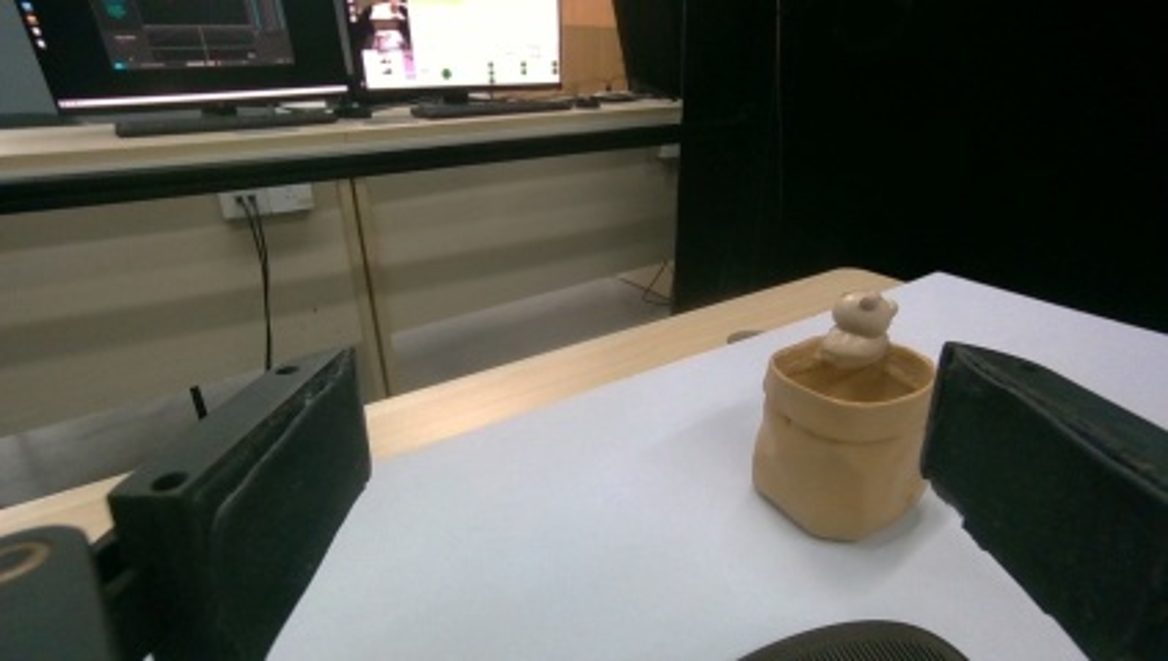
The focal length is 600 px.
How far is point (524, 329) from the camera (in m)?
2.009
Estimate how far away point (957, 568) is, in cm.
26.6
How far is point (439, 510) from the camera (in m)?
0.301
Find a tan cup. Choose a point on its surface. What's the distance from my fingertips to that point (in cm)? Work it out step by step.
Where the fingertips would meet: at (635, 370), depth ≈ 11.4 cm
Tan cup: at (841, 433), depth ≈ 25.2 cm
Forward = object depth - fingertip depth = 25.2 - 11.4 = 13.8 cm
Right of the fingertips ≈ 9.9 cm
Down from the fingertips ≈ 3.6 cm
Distance = sqrt(forward^2 + right^2 + down^2) = sqrt(13.8^2 + 9.9^2 + 3.6^2) = 17.4 cm
